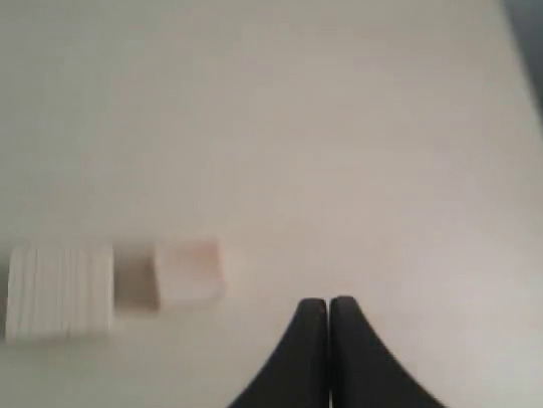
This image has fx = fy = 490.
### Lateral offset direction of the smaller cube at 188,273 relative to the TCP: left or right? Tell me briefly.
Confirmed: left.

### Looking at this frame, how far are the fingertips from the larger cube at 60,290, in cm? Tell me briefly.
About 20.9cm from the larger cube at 60,290.

### fingertips to the smaller cube at 188,273, forward component along the tool axis only, in cm? Tell me briefly.
About 15.7cm along the axis.

